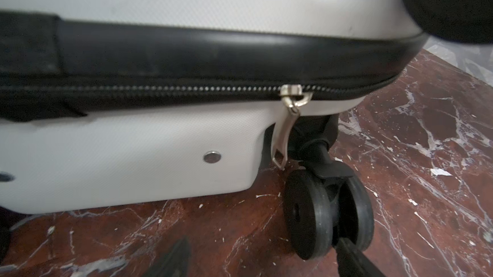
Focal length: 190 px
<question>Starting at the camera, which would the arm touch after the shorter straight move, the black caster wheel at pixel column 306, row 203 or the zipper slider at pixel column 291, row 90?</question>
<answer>The zipper slider</answer>
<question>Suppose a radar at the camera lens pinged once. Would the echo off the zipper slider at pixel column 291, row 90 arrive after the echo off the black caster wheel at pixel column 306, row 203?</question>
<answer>No</answer>
